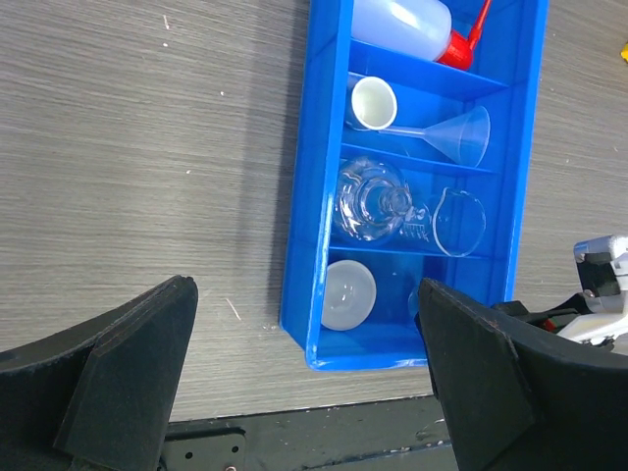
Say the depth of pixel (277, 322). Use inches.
14 inches
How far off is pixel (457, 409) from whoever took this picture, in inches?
4 inches
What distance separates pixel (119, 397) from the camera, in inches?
4 inches
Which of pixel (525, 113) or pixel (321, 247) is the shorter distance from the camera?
Pixel (321, 247)
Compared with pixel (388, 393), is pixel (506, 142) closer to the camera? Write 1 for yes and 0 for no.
1
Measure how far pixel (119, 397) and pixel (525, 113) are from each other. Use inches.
15 inches
